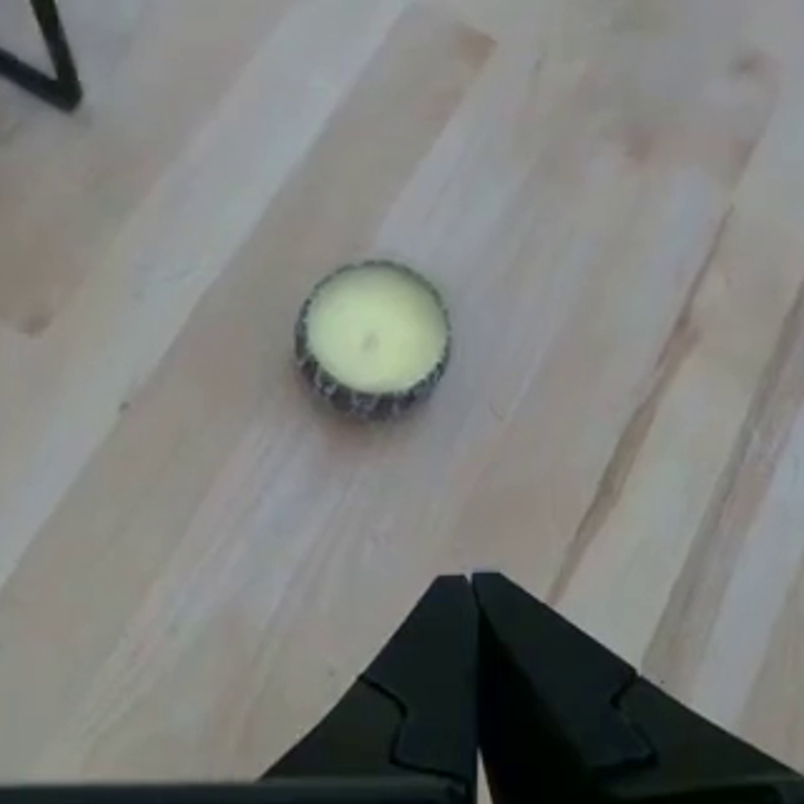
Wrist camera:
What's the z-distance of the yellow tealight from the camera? Around 0.325 metres
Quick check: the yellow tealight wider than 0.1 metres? Nope
